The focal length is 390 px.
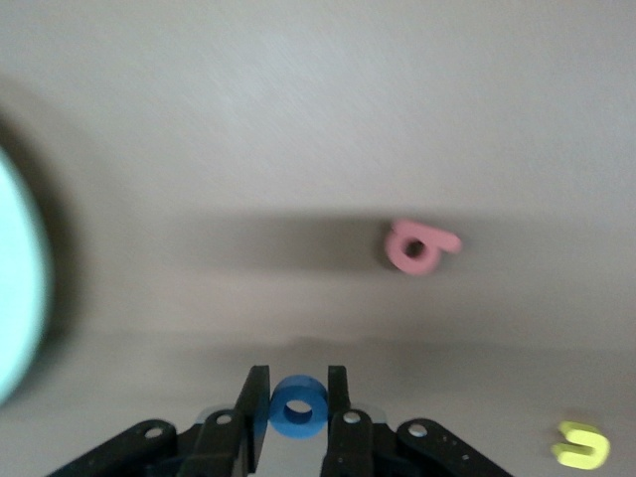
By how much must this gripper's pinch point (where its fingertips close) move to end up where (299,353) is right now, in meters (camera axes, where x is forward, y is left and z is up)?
(0.045, 0.001, 0.002)

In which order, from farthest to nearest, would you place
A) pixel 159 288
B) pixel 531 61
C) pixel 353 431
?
1. pixel 159 288
2. pixel 531 61
3. pixel 353 431

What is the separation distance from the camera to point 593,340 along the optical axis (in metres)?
0.204

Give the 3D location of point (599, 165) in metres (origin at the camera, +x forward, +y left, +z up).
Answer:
(0.186, -0.136, 0.038)

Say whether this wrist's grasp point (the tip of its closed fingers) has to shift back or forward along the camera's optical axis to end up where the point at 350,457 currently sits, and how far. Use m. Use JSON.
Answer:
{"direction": "back", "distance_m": 0.072}

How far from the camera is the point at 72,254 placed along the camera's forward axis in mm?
199

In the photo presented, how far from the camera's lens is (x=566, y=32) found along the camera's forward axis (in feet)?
0.573

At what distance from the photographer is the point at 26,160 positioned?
0.190 m

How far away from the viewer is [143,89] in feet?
0.603

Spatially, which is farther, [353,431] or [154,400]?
[154,400]

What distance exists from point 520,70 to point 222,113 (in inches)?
5.60

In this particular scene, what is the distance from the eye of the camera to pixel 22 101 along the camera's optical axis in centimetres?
18.5

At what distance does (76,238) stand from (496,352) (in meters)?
0.230

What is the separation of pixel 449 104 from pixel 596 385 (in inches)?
6.75

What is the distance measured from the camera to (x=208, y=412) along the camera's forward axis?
0.711 ft

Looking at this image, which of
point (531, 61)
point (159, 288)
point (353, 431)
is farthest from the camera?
point (159, 288)

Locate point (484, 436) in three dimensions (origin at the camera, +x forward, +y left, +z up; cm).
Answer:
(21.7, -9.3, -11.0)

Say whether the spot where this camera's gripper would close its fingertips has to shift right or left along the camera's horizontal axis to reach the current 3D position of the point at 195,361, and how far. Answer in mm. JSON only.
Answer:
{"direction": "left", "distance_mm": 59}

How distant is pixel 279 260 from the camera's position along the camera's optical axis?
0.199m

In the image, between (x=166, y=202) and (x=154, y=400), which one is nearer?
(x=166, y=202)

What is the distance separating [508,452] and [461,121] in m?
0.186

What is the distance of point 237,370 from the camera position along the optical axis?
0.696 feet

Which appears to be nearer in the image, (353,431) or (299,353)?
(353,431)

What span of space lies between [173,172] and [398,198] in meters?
0.113

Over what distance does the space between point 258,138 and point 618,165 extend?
176 mm

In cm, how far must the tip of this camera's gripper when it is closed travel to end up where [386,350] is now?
6.3

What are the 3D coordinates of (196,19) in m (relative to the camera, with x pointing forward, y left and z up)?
(0.177, 0.058, 0.104)
